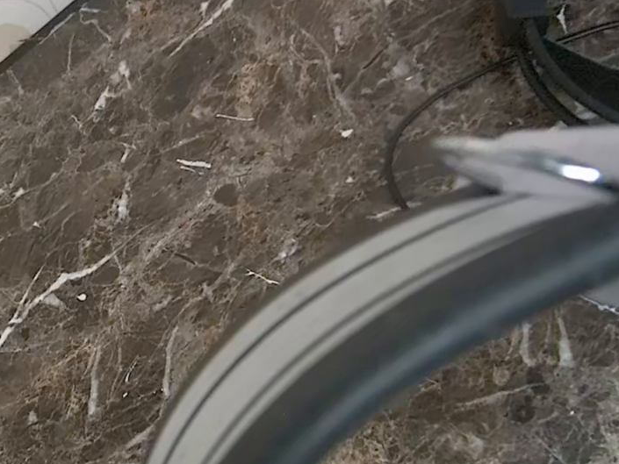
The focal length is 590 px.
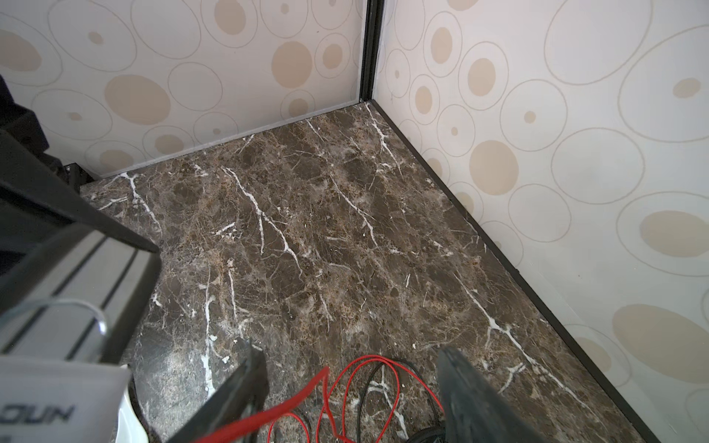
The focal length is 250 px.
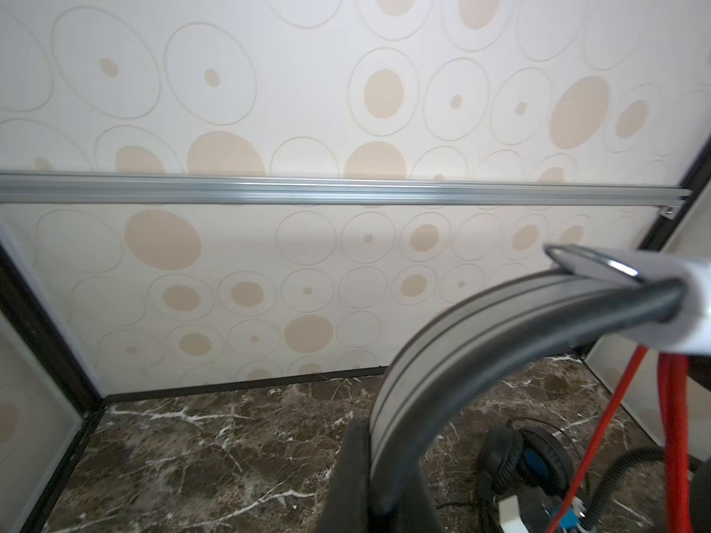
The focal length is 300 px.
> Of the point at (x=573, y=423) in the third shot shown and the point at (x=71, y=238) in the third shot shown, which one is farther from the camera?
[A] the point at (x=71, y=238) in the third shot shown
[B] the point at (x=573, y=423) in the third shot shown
[B]
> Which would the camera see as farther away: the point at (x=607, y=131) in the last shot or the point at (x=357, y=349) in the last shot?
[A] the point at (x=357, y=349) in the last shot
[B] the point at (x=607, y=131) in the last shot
[A]
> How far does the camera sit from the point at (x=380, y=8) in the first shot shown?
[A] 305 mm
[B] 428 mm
[B]
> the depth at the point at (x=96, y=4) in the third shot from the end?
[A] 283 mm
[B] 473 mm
[B]
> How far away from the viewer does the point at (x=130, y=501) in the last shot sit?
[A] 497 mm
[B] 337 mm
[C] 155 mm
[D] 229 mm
[A]
